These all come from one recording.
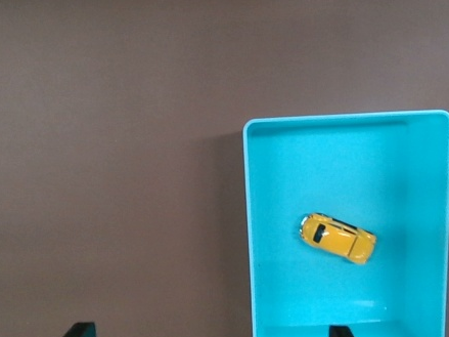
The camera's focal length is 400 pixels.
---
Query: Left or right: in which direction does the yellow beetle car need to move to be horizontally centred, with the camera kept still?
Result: Left
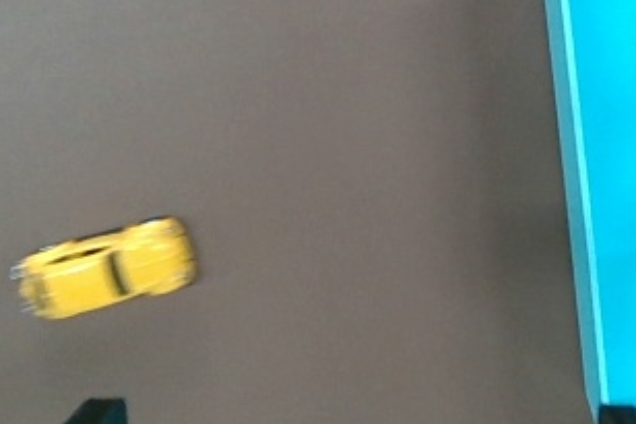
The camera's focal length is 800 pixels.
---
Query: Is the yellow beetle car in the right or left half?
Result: Left
